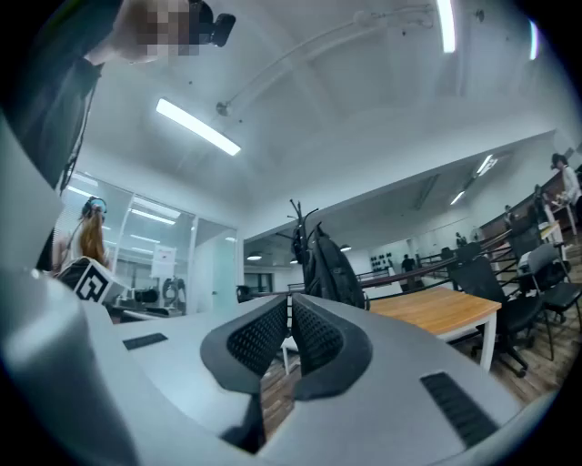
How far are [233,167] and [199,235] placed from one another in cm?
152.0

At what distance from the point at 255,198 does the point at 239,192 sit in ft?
1.445

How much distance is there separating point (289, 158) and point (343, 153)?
115.2 centimetres

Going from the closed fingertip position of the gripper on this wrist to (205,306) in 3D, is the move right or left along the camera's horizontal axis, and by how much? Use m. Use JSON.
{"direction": "left", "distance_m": 1.511}

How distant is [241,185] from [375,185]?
2.684 metres

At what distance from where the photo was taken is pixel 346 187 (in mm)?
1918

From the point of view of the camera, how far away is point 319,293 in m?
0.624

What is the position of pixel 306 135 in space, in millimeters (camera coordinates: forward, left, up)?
(2360, -267, 1826)

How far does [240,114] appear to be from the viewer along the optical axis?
179.7 centimetres

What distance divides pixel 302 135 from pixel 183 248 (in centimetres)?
294.3

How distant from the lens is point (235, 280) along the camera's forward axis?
2.434 m

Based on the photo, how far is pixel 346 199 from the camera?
1.864 metres

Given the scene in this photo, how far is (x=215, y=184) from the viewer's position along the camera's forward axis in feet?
8.657

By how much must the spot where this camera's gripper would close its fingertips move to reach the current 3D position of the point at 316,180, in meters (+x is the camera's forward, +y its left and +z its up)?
(2.157, -0.414, 0.886)

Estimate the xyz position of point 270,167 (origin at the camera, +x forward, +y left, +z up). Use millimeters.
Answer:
(2895, 502, 1368)

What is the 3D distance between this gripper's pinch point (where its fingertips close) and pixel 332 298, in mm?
579

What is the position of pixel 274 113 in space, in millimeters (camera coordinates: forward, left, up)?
(1903, 318, 1952)

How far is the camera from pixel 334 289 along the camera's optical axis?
2.029 ft

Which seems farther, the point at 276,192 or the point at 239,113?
the point at 276,192

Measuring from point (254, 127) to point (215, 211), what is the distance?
1732 mm

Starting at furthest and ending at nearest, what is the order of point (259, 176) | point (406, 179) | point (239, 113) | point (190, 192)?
point (259, 176) → point (190, 192) → point (239, 113) → point (406, 179)

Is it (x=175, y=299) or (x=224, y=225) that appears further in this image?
(x=224, y=225)

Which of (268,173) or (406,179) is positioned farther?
(268,173)

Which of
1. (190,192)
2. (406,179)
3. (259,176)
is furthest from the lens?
(259,176)

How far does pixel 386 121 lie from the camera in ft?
5.748

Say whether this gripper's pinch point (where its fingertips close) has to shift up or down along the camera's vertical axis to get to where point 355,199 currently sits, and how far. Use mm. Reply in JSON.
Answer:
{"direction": "up", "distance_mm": 480}

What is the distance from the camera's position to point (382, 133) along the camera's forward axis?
176.3 cm
